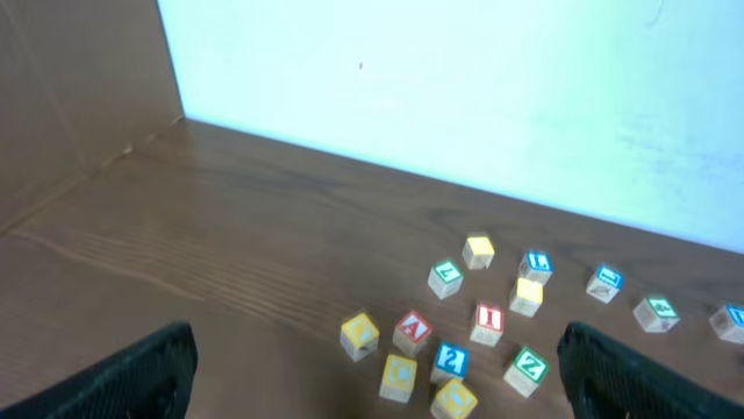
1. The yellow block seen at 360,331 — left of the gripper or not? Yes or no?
Yes
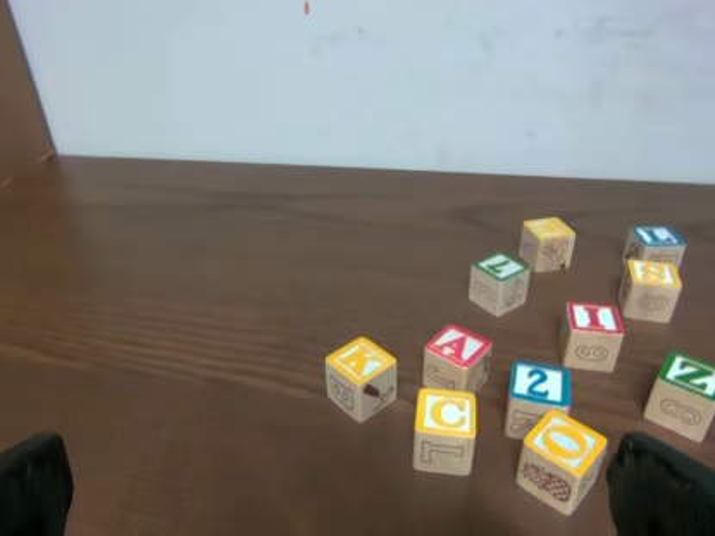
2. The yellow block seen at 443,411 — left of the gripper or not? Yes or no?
No
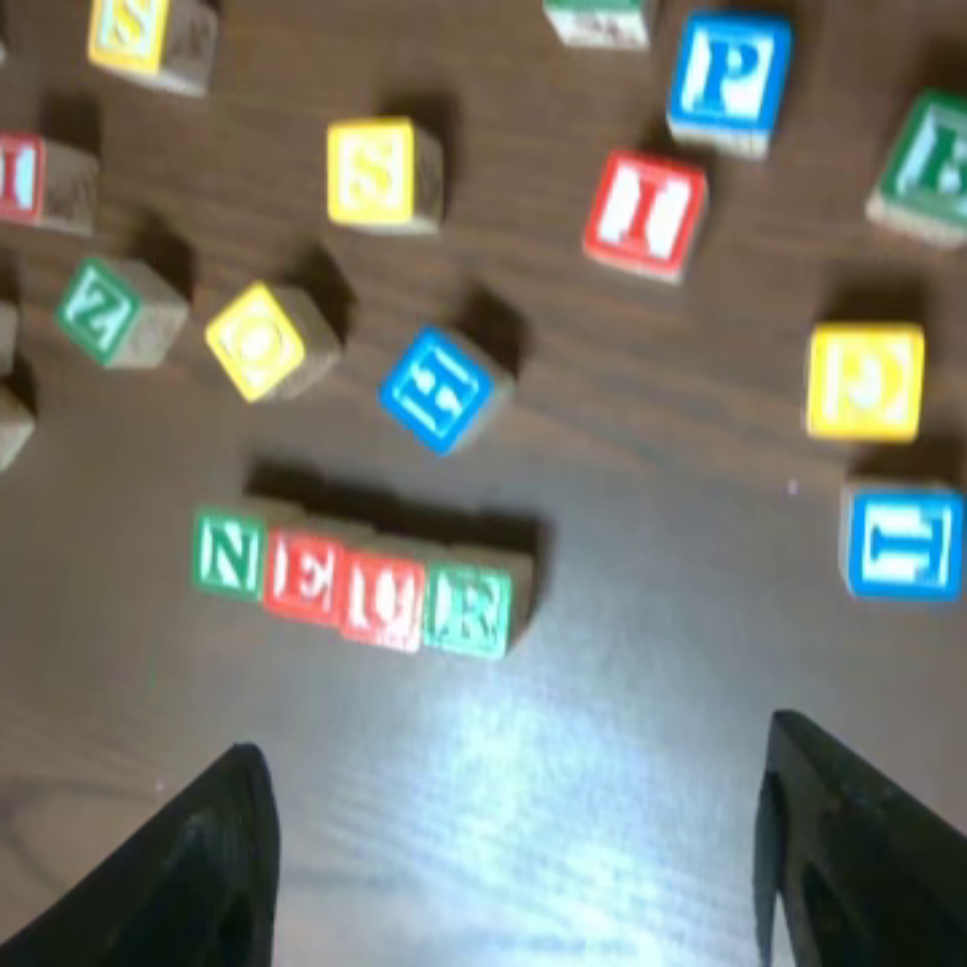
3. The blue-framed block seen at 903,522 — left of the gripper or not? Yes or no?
No
